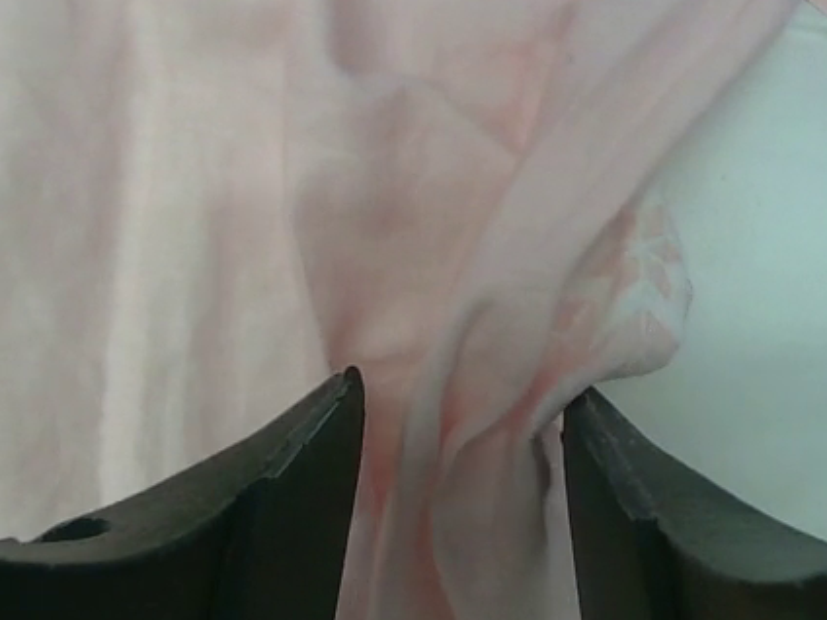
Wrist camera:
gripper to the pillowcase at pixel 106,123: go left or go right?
Left.
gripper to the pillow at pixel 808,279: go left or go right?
Right.
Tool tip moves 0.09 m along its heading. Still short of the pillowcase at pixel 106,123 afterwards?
No.
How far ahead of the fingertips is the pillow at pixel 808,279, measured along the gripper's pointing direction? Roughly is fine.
Roughly 0.06 m.
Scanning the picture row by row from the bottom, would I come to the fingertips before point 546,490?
No.
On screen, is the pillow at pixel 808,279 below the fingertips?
No.
